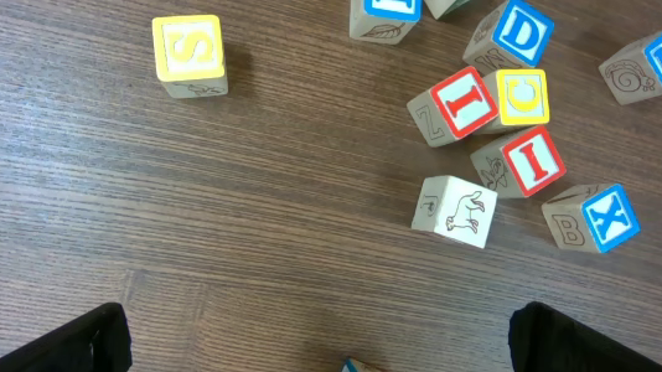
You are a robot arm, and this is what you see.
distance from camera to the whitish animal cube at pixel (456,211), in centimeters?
20.1 cm

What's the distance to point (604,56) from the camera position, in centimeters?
25.9 cm

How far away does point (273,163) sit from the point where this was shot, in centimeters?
21.5 cm

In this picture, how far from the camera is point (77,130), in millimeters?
197 mm

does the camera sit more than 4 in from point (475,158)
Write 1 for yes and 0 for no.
1

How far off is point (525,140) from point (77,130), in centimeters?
22.8 cm

